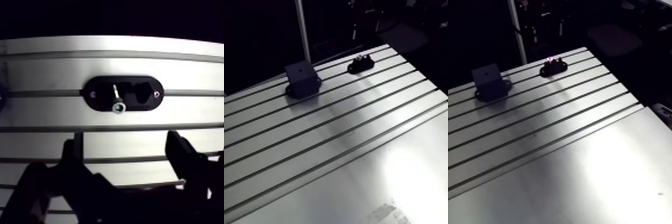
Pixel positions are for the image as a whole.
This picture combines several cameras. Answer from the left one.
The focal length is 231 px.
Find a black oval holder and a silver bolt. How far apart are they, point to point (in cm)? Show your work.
Black oval holder: pixel (131, 106), depth ≈ 29.1 cm
Silver bolt: pixel (119, 108), depth ≈ 25.1 cm
Difference in the image plane ≈ 2.3 cm
Depth difference = 29.1 - 25.1 = 4.0 cm
Straight-line distance = √(difference in the image plane² + depth difference²) = √(2.3² + 4.0²) = 4.6 cm
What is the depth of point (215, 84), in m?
0.29
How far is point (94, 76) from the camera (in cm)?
29.1
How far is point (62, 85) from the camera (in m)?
0.29
